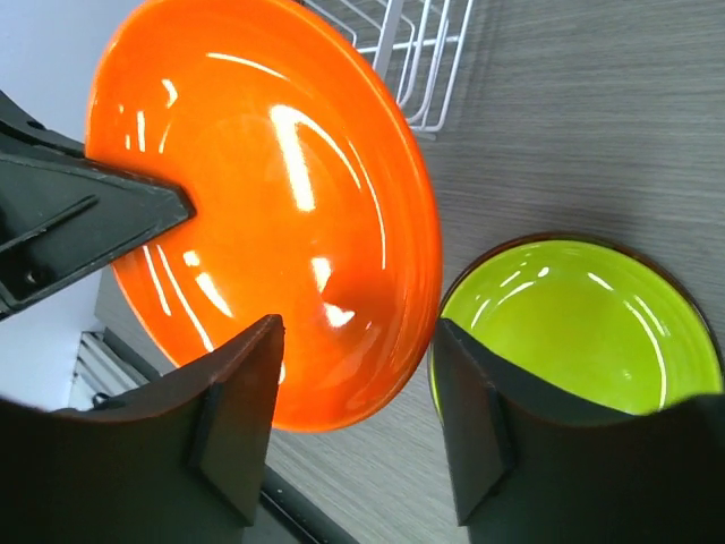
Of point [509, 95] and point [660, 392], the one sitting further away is point [509, 95].
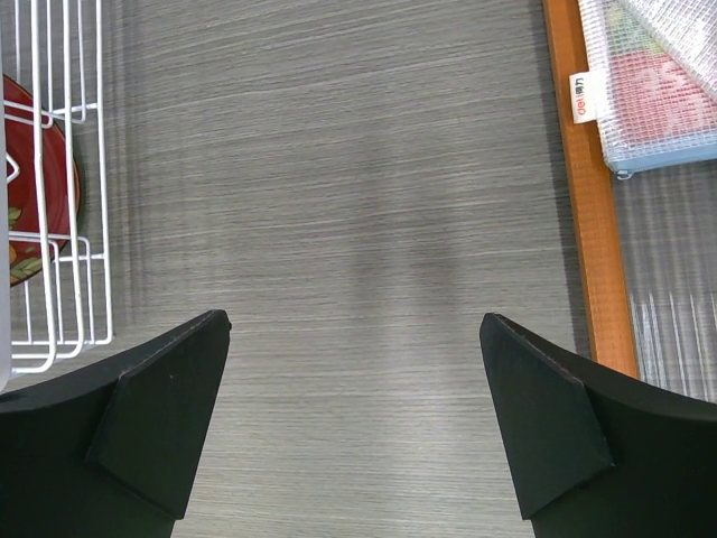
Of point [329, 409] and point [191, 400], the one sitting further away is point [329, 409].
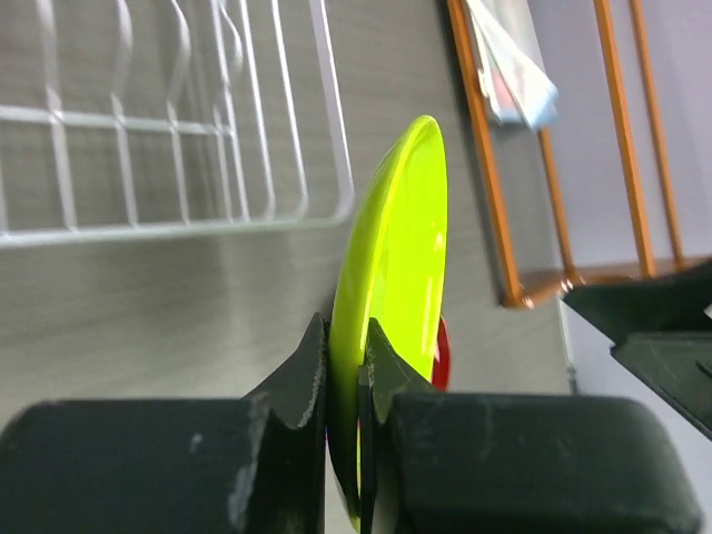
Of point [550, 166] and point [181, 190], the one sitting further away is point [550, 166].
